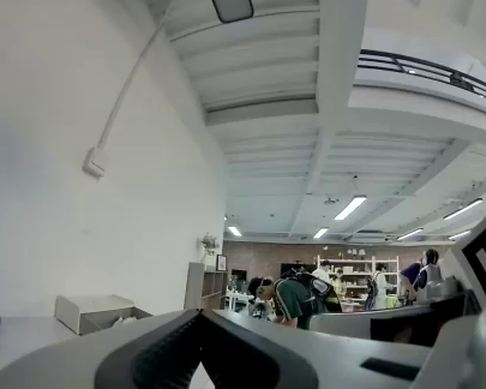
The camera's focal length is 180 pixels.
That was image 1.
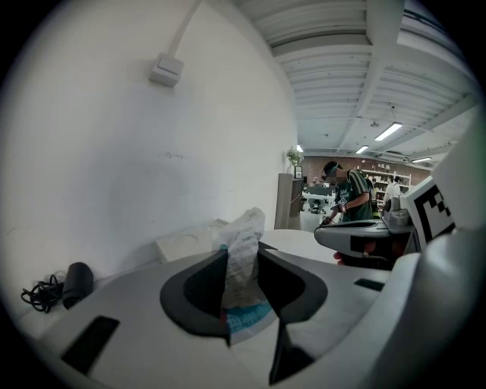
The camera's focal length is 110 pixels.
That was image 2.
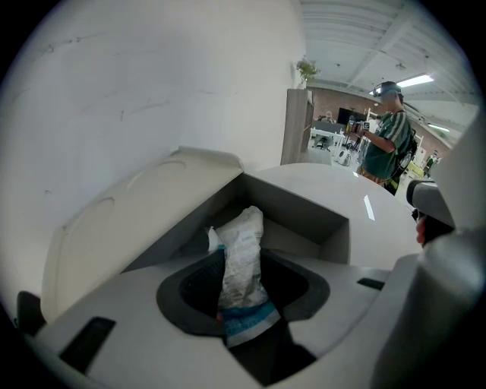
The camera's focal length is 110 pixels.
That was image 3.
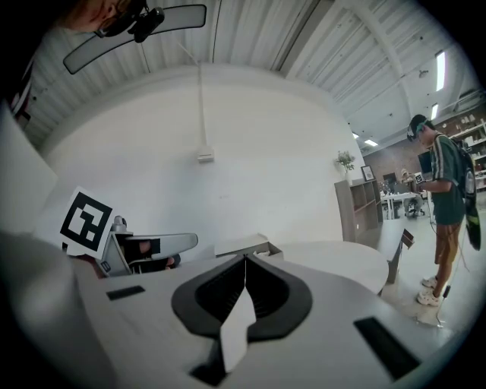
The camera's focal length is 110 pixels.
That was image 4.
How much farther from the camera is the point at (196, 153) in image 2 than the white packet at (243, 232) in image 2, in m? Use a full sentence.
Along the viewing axis, the point at (196, 153) in image 2 lies beyond the white packet at (243, 232) in image 2 by 0.26 meters.
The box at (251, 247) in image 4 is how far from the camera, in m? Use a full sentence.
The estimated depth of the box at (251, 247) in image 4 from the camera is 0.46 meters.
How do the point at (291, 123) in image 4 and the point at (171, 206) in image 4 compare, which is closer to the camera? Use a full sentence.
When the point at (291, 123) in image 4 and the point at (171, 206) in image 4 are compared by distance to the camera, the closer is the point at (171, 206) in image 4.
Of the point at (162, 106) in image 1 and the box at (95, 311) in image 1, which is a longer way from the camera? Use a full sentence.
Comparing the box at (95, 311) in image 1 and the point at (162, 106) in image 1, the more distant object is the point at (162, 106) in image 1.
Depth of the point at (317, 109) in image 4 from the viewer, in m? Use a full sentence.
The depth at the point at (317, 109) in image 4 is 0.97 meters.
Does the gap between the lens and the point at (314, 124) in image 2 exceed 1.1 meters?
yep
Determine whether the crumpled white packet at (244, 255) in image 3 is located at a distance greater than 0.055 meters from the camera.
yep
